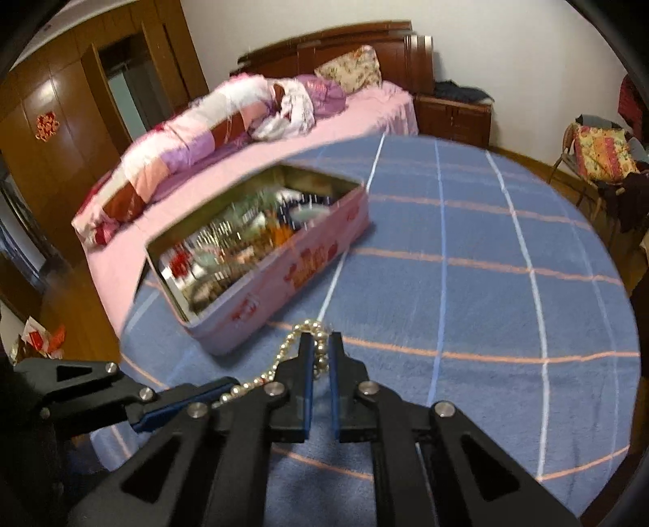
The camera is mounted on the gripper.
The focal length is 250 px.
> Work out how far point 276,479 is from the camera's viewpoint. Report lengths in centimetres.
roughly 11.3 cm
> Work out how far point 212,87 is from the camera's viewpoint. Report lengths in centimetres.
roughly 228.0 cm
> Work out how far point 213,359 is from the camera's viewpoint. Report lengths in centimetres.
roughly 17.6 cm
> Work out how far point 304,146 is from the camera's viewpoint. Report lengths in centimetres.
roughly 81.8 cm
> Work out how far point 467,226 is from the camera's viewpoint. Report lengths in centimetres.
roughly 21.6 cm
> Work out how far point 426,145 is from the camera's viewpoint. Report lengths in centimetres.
roughly 33.3 cm
